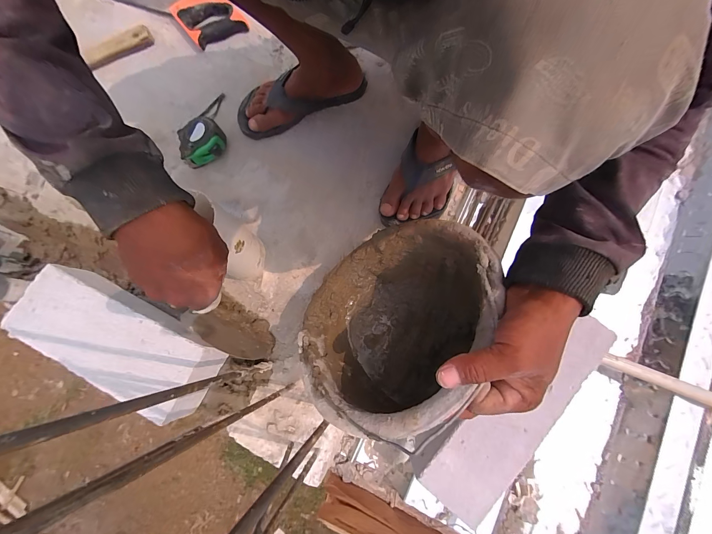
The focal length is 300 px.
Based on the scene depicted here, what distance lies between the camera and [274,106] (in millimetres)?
543

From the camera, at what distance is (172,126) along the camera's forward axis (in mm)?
603

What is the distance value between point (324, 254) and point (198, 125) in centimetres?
33.5

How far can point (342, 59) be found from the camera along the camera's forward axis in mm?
531

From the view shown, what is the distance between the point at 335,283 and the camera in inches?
16.84

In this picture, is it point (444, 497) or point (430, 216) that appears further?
point (430, 216)

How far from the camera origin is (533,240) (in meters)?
0.279

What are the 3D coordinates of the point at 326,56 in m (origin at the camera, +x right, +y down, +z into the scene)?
(-0.049, -0.354, 0.503)

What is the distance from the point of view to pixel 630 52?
0.390ft

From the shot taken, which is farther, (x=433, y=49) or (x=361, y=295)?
(x=361, y=295)

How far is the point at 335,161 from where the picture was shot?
0.561 metres

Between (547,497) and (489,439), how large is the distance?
0.688 feet

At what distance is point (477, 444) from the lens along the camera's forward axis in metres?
0.418

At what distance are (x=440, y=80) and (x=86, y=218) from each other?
0.680 metres

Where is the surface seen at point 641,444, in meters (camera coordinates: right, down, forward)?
(0.480, 0.299, 0.504)

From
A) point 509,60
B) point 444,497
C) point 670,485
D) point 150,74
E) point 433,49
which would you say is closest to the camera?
point 509,60

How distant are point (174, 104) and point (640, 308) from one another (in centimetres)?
102.0

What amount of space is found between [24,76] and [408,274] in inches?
15.64

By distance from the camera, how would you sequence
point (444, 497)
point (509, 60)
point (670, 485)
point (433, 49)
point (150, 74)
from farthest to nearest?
point (150, 74)
point (670, 485)
point (444, 497)
point (433, 49)
point (509, 60)

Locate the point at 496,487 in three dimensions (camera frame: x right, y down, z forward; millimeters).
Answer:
(189, 297, 404)

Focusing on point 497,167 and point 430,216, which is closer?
point 497,167

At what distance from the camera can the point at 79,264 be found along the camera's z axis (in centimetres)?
48.6

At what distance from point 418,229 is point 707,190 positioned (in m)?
0.702
